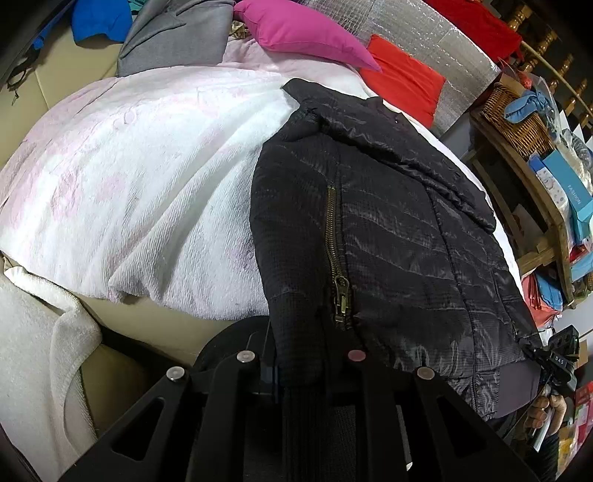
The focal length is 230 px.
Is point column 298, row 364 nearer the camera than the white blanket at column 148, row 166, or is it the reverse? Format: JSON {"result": "point column 298, row 364"}
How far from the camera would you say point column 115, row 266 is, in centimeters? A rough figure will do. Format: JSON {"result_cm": 14}
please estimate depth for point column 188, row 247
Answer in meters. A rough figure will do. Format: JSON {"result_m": 0.16}
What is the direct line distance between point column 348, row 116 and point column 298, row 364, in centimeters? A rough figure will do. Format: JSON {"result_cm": 31}
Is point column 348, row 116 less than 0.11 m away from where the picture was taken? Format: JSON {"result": false}
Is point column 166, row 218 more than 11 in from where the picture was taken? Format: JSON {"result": false}
